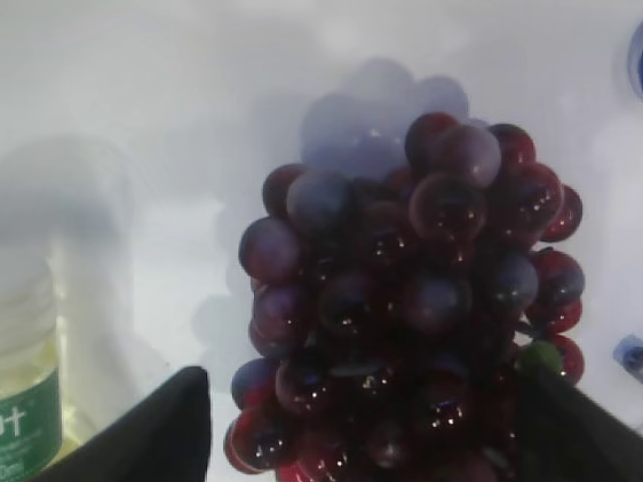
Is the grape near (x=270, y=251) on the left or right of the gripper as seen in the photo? Left
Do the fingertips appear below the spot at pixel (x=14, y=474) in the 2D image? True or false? False
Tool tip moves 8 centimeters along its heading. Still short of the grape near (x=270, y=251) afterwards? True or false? False
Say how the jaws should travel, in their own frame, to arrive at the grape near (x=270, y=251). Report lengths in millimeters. 25 millimeters to the left, 21 millimeters up, 39 millimeters forward
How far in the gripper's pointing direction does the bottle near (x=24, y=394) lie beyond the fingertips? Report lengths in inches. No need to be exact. 1 inch
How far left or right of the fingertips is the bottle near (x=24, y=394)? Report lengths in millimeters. 91 millimeters to the left
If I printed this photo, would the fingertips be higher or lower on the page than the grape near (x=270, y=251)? Lower
